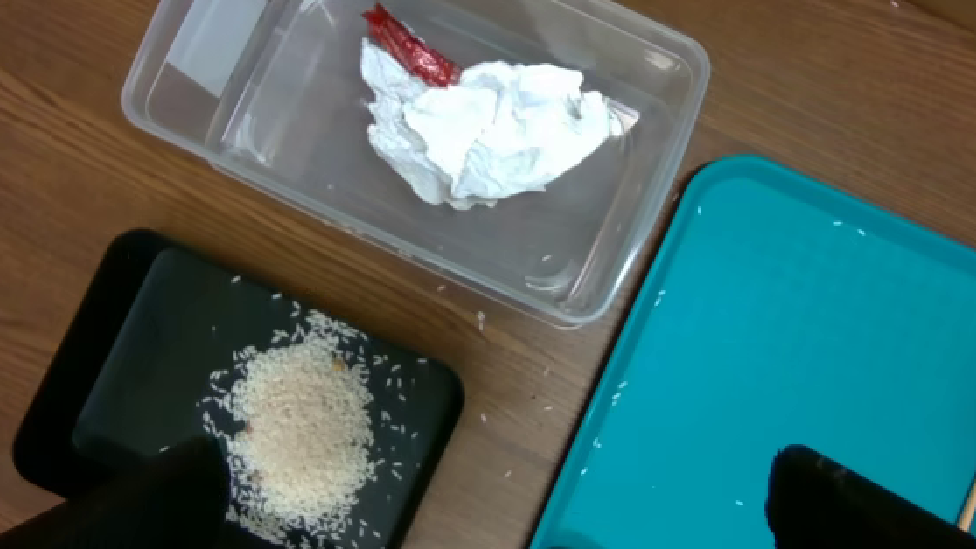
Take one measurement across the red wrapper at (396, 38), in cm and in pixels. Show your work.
Physical size ≈ 8.1 cm
Edge pixels: (364, 13), (451, 83)
Size in pixels = √((451 - 364)² + (83 - 13)²) = 112 px
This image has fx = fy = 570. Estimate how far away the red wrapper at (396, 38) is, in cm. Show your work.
Distance = focal length · physical size / size in pixels = 570 · 8.1 / 112 = 41.2 cm
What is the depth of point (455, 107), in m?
0.39
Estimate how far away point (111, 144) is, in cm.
43.7
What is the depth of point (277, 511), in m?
0.41
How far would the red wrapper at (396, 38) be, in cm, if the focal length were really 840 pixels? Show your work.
Distance = focal length · physical size / size in pixels = 840 · 8.1 / 112 = 60.8 cm
